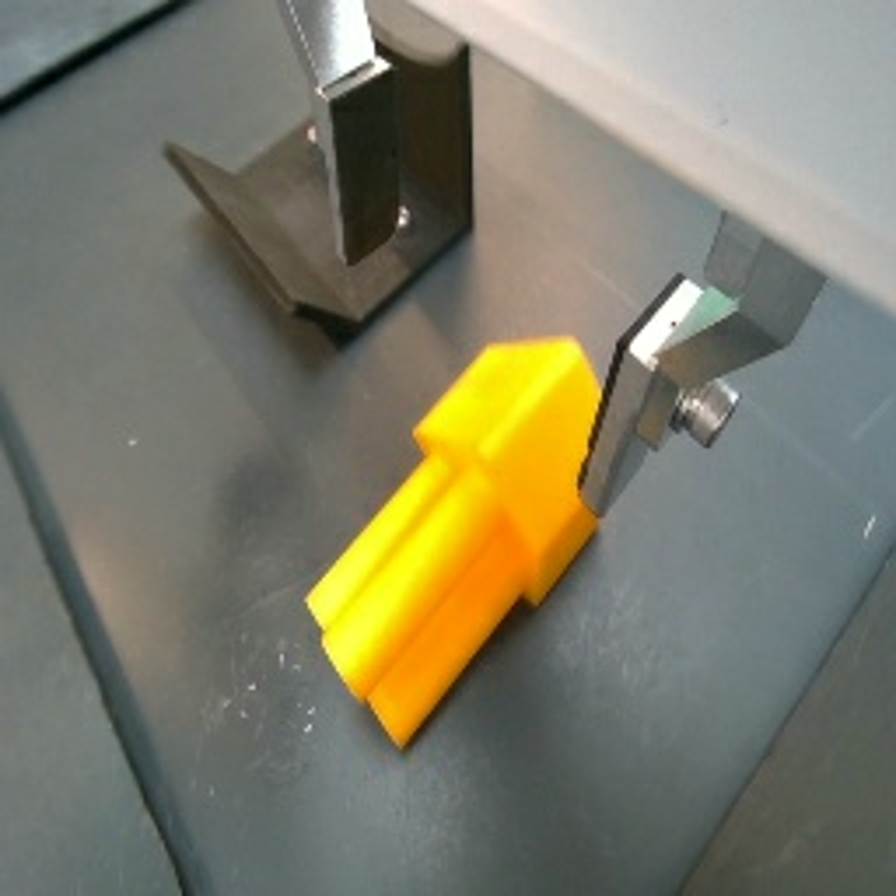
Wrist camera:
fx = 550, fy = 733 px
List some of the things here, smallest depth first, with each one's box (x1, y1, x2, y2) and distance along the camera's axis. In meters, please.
1. yellow plastic block: [308, 340, 598, 746], 0.165 m
2. black metal bracket: [164, 42, 472, 332], 0.294 m

